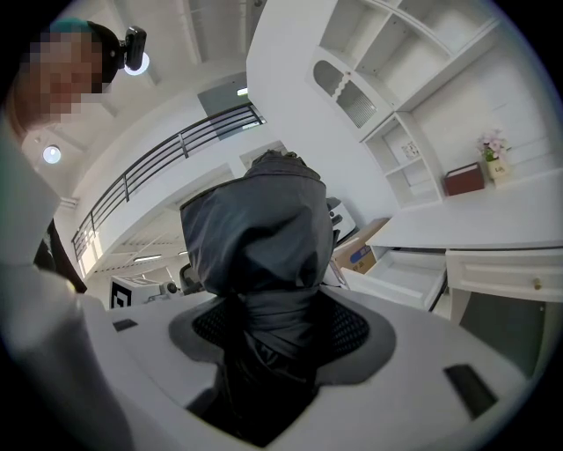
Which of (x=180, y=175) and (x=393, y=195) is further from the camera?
(x=180, y=175)

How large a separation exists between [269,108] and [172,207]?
2.56 metres

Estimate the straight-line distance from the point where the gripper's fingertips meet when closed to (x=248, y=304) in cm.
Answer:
3.1

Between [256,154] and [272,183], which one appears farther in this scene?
[256,154]

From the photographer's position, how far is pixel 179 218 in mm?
2838

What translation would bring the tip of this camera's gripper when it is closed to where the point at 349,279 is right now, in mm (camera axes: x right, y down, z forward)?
(310, 203, 438)

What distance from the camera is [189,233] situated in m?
0.08

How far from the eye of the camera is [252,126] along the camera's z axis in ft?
7.17

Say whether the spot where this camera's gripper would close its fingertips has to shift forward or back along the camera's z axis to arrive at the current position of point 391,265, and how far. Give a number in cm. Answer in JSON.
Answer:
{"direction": "forward", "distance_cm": 48.9}

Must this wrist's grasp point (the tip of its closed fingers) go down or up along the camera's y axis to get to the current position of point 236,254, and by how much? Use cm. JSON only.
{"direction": "up", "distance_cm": 3.5}

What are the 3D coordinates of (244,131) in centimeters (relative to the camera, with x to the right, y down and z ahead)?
(-65.4, -156.9, 195.9)

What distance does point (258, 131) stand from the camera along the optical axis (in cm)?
200.8

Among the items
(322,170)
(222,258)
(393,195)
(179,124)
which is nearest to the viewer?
(222,258)

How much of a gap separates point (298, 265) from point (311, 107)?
161.4 centimetres

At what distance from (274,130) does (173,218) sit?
2964 millimetres

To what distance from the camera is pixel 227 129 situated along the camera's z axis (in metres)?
2.12

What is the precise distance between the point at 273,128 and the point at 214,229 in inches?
100.65

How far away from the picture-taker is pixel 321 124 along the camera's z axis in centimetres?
114.4

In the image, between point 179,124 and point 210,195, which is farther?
point 179,124

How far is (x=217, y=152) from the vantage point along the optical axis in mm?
1846

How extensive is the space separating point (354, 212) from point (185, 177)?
2.43 m

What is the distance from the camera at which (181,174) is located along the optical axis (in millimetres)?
1699

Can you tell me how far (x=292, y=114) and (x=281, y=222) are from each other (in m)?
1.92

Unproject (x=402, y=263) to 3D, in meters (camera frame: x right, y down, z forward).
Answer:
(0.628, 0.212, 0.545)

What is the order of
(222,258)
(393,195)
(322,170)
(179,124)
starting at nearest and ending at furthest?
(222,258), (393,195), (322,170), (179,124)

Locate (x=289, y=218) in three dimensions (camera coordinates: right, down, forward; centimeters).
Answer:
(0.4, -0.3, 8.1)

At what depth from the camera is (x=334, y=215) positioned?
122.3 centimetres
